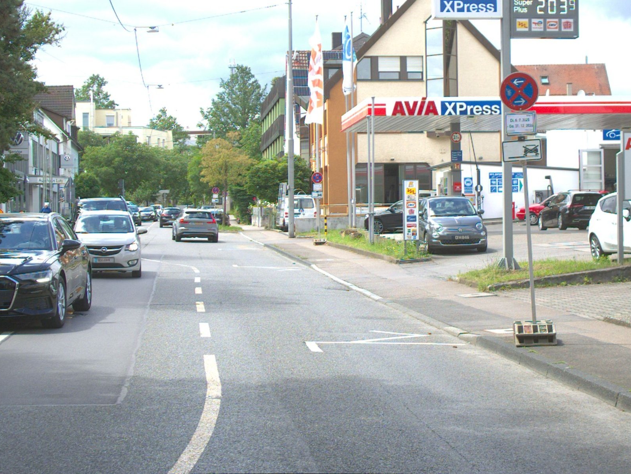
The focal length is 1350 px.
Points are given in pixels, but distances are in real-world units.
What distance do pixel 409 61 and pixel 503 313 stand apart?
56289mm

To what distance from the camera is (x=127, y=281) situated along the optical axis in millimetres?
26889

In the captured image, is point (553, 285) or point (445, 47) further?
point (445, 47)

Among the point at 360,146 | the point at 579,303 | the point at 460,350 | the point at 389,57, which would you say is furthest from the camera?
the point at 389,57

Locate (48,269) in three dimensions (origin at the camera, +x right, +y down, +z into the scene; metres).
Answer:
(-3.30, 0.39, 16.64)

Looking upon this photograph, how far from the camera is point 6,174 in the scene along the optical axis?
178ft

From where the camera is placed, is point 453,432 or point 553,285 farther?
point 553,285

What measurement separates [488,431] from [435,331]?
8.04 meters

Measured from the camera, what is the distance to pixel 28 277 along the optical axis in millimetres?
16548

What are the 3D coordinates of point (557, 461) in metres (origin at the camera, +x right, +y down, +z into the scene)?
(1.49, 1.38, 8.37)

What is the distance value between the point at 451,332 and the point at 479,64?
58.8 meters

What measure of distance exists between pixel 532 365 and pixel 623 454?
5.01 meters

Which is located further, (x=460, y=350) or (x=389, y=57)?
(x=389, y=57)

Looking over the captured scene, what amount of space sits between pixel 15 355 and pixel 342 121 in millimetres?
60983

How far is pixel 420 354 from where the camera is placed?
571 inches

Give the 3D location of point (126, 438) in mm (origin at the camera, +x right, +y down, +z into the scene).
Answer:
(-1240, 1309, 8831)

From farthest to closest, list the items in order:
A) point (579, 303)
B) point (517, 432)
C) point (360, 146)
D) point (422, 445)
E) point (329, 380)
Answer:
1. point (360, 146)
2. point (579, 303)
3. point (329, 380)
4. point (517, 432)
5. point (422, 445)

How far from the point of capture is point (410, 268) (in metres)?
33.0

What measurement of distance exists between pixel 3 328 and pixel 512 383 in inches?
288

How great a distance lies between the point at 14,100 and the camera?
51.6m

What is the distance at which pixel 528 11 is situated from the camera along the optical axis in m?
25.5

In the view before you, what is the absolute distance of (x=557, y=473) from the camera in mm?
7999

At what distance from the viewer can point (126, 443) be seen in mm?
8577
